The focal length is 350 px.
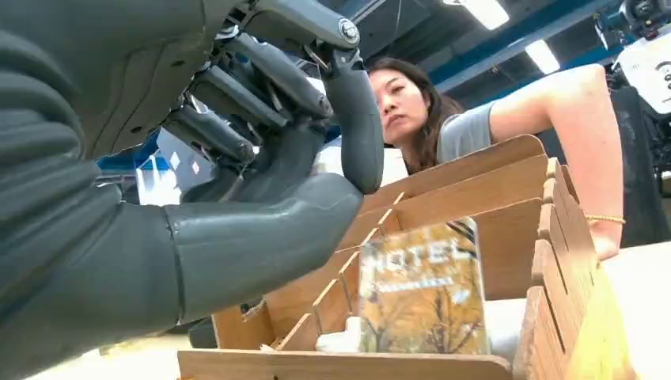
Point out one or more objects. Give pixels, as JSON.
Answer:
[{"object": "yellow hotel card", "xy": [424, 293]}, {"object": "card box", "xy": [482, 198]}]

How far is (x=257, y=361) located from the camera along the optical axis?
0.490 ft

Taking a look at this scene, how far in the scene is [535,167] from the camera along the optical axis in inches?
7.83
